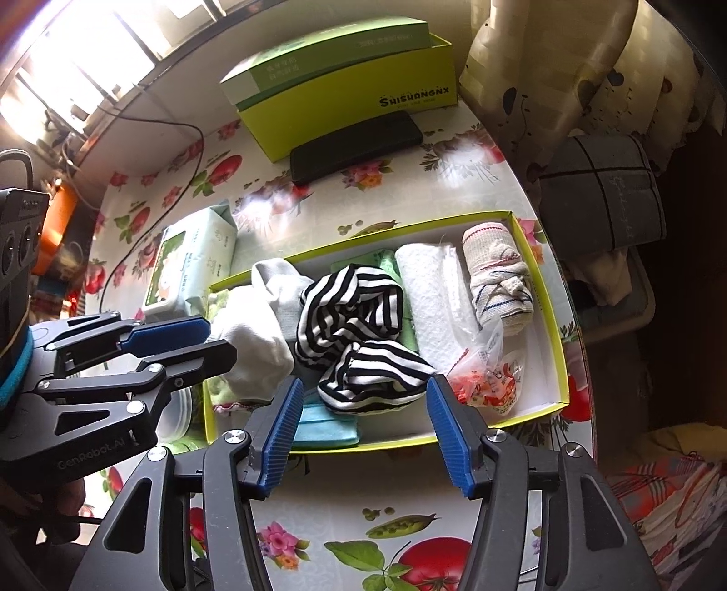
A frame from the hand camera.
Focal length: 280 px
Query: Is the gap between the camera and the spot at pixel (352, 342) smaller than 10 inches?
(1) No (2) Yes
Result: 2
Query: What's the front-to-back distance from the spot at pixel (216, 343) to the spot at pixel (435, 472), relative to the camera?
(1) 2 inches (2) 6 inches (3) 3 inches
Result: 1
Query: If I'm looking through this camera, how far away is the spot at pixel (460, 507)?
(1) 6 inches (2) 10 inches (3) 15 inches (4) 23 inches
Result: 1
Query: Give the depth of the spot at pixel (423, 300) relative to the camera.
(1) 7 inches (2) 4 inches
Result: 1
